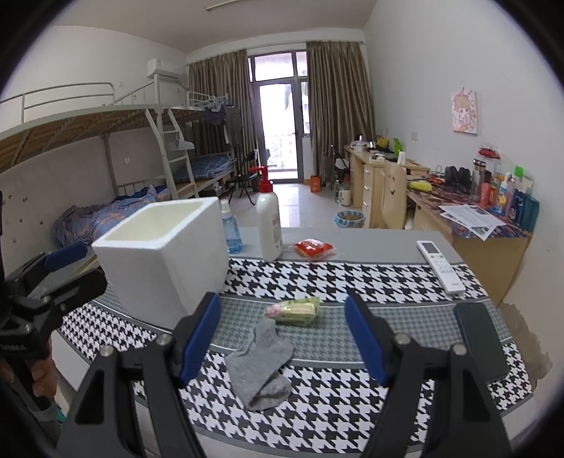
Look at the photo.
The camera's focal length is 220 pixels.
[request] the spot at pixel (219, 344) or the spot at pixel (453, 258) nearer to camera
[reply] The spot at pixel (219, 344)
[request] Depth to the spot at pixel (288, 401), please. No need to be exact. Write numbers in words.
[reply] Two hundred three millimetres
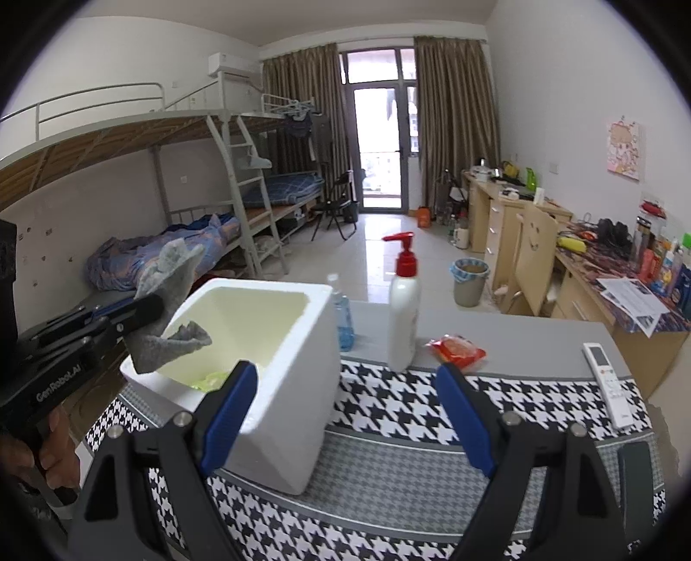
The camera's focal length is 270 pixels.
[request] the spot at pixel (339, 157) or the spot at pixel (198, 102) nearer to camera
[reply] The spot at pixel (198, 102)
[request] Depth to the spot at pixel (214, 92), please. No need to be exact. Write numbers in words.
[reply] Two thousand two hundred seventy-two millimetres
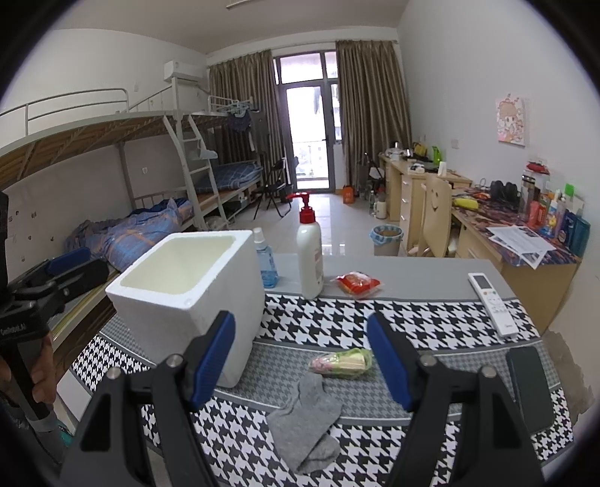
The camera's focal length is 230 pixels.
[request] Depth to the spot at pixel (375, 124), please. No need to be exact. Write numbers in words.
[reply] Three thousand one hundred nine millimetres
